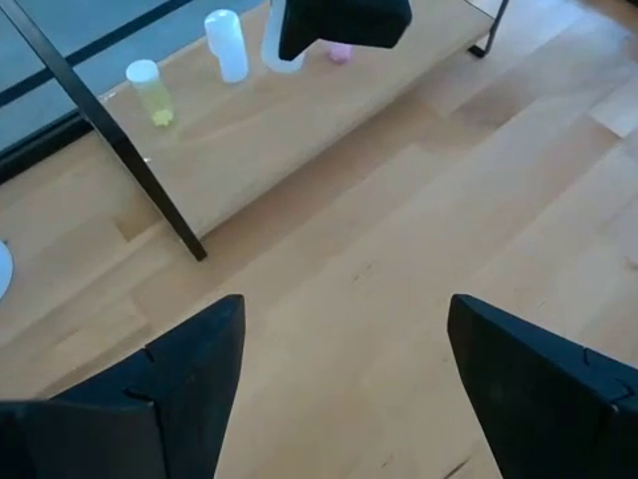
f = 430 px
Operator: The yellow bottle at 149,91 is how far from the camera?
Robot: 0.374 m
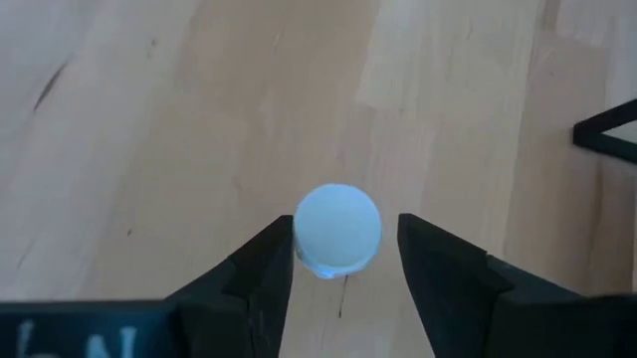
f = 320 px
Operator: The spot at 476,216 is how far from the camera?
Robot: 0.162 m
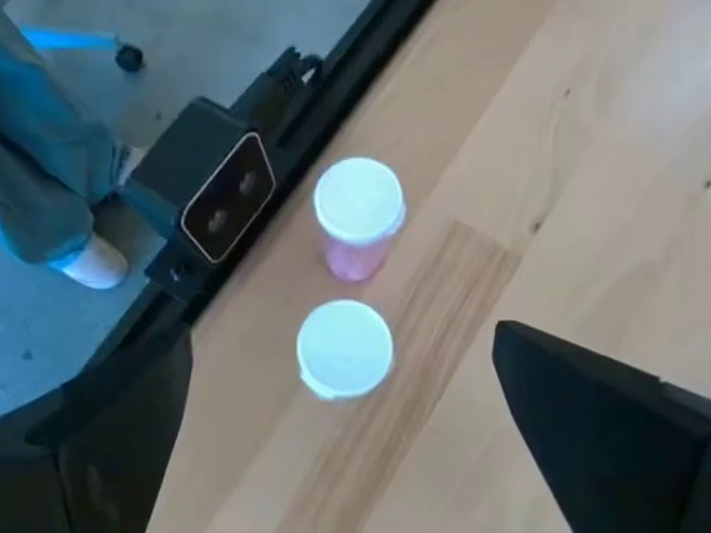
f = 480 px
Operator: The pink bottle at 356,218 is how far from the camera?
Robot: 0.145 m
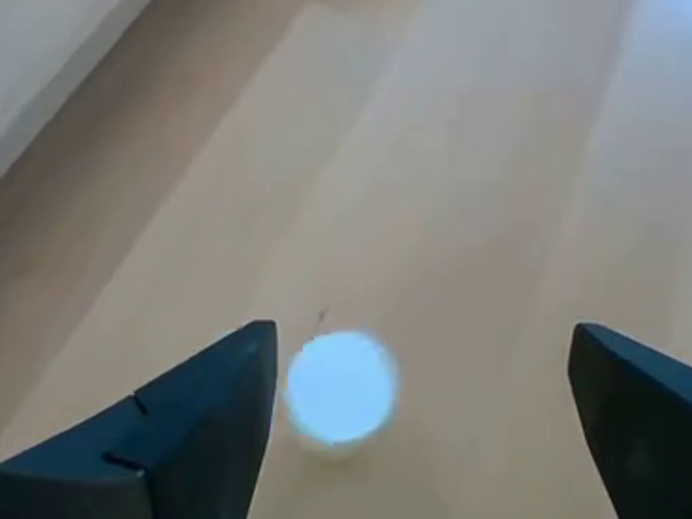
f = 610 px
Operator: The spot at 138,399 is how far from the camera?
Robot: 0.077 m
